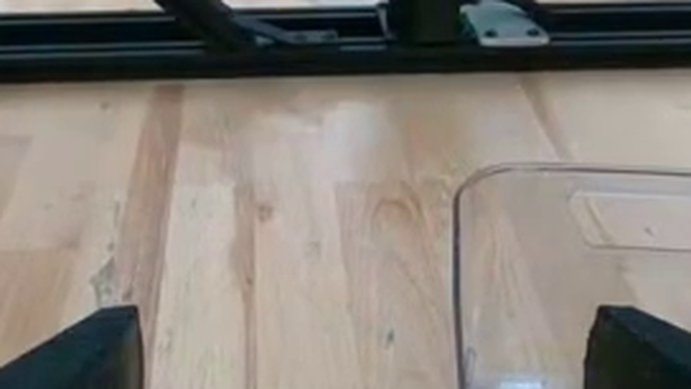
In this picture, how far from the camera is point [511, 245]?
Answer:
447 mm
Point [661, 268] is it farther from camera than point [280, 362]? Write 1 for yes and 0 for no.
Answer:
1
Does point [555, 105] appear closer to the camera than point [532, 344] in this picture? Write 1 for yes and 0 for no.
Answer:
0
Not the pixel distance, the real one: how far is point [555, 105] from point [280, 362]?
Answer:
289 mm
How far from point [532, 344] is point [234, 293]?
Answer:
144 mm
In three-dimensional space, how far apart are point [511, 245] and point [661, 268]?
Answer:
76 mm
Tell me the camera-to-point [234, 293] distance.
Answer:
405 mm
